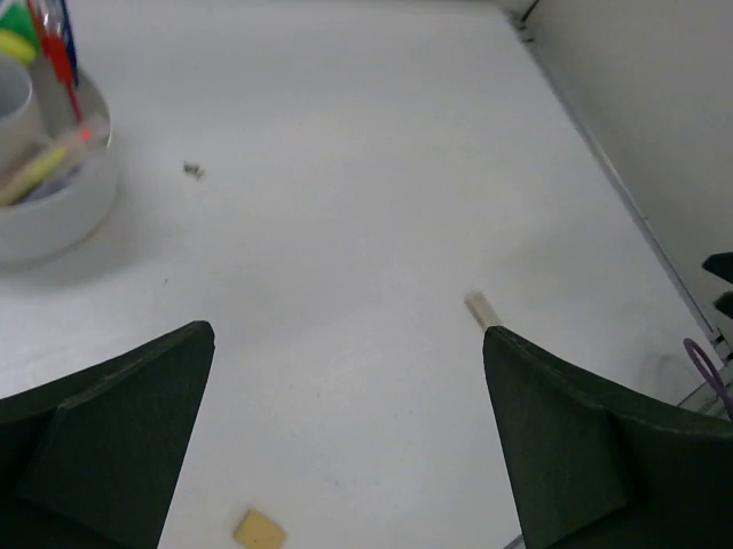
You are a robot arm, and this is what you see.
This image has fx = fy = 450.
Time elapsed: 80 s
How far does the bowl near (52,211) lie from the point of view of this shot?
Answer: 28.7 cm
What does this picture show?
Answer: A white tabletop is seen between two dark gripper fingers, with a few small objects on it and a round white container of colourful items at the upper left.
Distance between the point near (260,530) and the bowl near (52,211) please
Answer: 26.4 cm
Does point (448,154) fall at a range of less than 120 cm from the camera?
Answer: yes
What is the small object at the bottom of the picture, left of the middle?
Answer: It is a small tan or yellowish block.
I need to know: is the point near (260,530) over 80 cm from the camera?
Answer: no
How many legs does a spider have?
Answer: A spider has eight legs.
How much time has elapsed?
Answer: 80 seconds
